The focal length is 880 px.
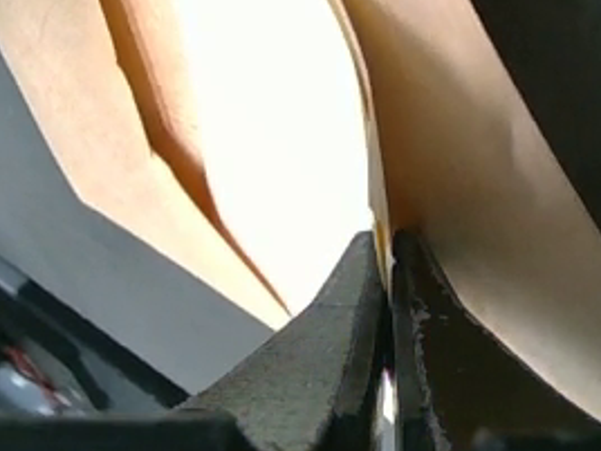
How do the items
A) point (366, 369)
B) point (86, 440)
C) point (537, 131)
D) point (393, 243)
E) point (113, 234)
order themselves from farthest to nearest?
point (113, 234), point (393, 243), point (537, 131), point (366, 369), point (86, 440)

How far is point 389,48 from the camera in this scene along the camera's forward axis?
115mm

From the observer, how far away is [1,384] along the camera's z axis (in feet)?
1.711

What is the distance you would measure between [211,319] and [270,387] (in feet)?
0.629

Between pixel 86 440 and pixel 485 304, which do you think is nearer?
pixel 86 440

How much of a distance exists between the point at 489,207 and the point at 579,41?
3.2cm

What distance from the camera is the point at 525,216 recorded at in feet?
0.401

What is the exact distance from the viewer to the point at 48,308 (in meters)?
0.445

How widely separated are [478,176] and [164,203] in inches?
4.16

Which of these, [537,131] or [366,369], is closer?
[366,369]

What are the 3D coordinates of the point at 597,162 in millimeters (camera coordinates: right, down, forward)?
(39, -8, 112)

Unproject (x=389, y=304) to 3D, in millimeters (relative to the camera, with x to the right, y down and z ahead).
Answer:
(12, 10, 115)

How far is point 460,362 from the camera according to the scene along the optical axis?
0.089 meters

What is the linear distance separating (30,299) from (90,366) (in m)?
0.045

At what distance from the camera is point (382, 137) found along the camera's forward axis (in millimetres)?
129

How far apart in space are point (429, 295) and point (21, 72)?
0.469 ft

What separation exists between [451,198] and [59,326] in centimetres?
34.5

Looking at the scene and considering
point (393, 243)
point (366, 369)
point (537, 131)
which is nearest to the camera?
point (366, 369)

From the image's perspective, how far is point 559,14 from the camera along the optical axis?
0.099 metres

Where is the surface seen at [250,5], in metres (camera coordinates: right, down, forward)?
(-0.007, -0.032, 0.129)

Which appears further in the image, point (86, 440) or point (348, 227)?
point (348, 227)

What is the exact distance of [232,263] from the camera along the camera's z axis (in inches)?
8.18

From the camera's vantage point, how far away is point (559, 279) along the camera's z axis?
0.128m
